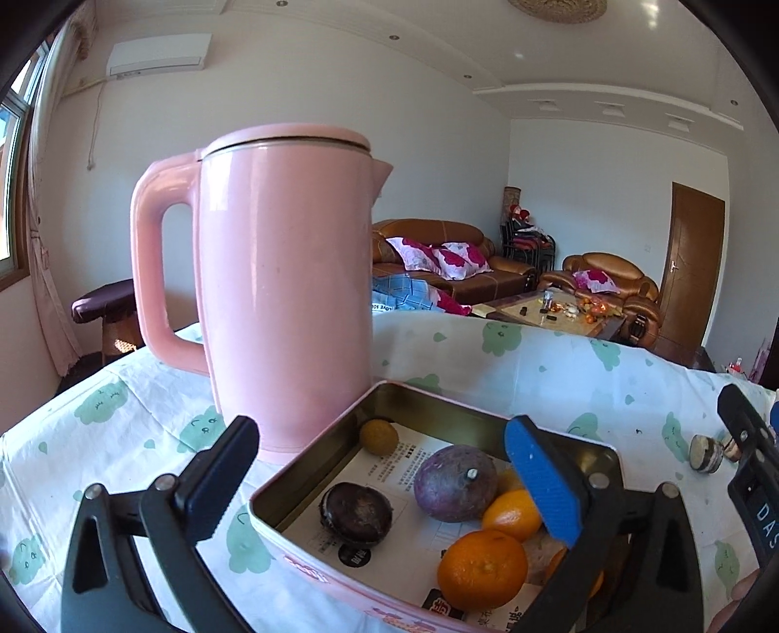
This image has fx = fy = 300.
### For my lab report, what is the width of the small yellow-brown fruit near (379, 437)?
The true width of the small yellow-brown fruit near (379, 437) is 3.0 centimeters.

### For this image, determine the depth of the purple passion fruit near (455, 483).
From the lens, the purple passion fruit near (455, 483) is about 14.8 centimeters away.

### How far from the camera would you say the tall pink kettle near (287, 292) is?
Measured from the camera, the tall pink kettle near (287, 292) is 16.5 centimeters away.

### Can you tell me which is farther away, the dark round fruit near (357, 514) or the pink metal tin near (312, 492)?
Between the dark round fruit near (357, 514) and the pink metal tin near (312, 492), the more distant from the lens is the pink metal tin.

